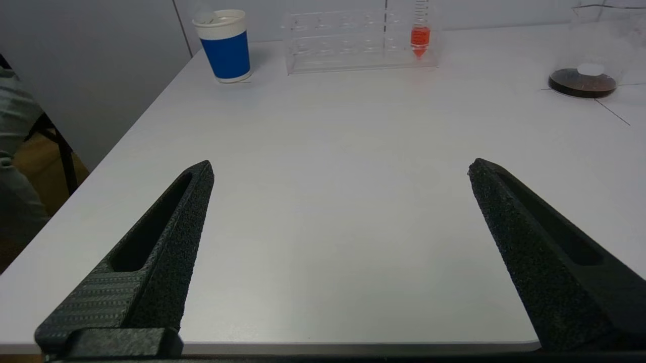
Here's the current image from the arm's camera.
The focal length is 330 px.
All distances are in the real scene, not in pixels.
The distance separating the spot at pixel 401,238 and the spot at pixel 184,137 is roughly 11.7in.
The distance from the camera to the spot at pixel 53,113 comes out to 33.9in.
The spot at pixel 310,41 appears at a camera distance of 20.3in.
